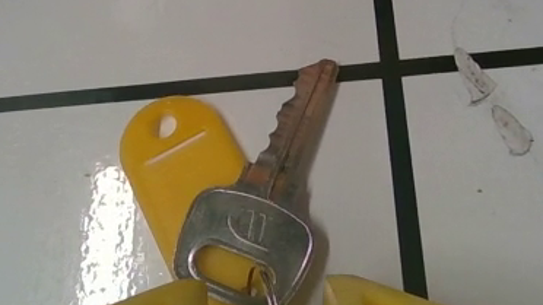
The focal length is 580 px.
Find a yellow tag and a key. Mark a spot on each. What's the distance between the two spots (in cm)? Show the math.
Yellow tag: pixel (181, 149), depth ≈ 11.8 cm
Key: pixel (245, 218), depth ≈ 10.8 cm
Difference in the image plane ≈ 1.8 cm
Depth difference = 11.8 - 10.8 = 1.0 cm
Total distance = √(difference in the image plane² + depth difference²) = √(1.8² + 1.0²) = 2.1 cm
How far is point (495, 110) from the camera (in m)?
0.110
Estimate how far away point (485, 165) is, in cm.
10.6
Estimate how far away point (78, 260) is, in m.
0.114
